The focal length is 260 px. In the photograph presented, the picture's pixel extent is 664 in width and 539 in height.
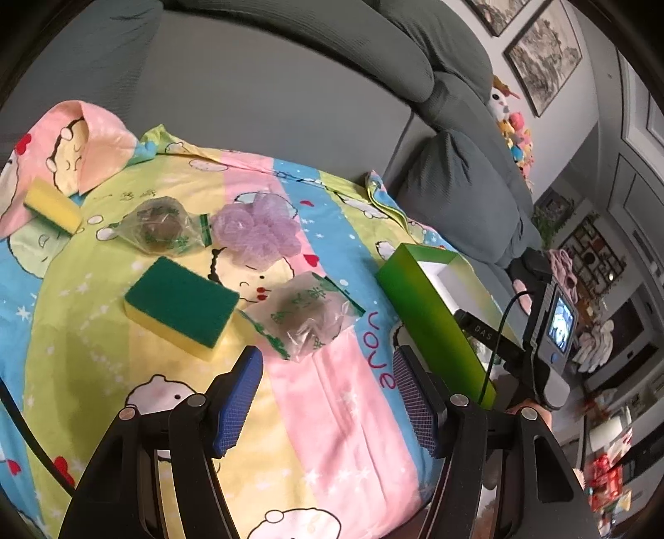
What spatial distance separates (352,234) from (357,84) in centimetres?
42.6

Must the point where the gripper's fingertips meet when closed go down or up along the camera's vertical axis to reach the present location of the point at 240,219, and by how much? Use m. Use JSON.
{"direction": "up", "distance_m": 0.111}

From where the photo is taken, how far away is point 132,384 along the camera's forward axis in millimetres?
146

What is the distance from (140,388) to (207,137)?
52.1 cm

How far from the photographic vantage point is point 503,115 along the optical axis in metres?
0.749

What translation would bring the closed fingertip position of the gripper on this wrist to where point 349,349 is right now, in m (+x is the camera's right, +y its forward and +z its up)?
(0.023, 0.148, -0.038)

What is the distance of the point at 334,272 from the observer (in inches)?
14.26

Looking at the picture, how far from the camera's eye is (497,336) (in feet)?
0.691

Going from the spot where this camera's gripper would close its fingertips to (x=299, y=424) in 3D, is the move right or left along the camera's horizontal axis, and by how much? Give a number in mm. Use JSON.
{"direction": "left", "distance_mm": 25}

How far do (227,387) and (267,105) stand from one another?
1.943 feet

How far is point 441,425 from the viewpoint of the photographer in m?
0.067

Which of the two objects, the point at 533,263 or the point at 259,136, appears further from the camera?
the point at 533,263

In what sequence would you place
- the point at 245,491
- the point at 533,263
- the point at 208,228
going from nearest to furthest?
the point at 245,491 → the point at 208,228 → the point at 533,263

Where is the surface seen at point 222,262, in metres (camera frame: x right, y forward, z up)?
(-0.123, 0.277, 0.025)

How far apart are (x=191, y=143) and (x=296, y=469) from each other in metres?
0.600

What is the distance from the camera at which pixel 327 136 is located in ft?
1.892

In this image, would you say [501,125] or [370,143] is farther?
[501,125]

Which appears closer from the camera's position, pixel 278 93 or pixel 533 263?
pixel 278 93

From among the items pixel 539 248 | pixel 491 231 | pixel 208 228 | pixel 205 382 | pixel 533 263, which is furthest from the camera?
pixel 539 248

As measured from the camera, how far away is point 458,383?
28.0cm

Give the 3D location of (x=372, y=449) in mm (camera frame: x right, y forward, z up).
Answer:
(42, 204, -157)

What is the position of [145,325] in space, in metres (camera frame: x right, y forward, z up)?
(-0.160, 0.179, -0.036)

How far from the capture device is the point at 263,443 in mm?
171

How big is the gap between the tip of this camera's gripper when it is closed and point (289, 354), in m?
0.086

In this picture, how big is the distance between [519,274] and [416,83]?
1234 millimetres

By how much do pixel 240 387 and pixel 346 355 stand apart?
194 mm

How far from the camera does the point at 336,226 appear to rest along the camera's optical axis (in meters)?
0.464
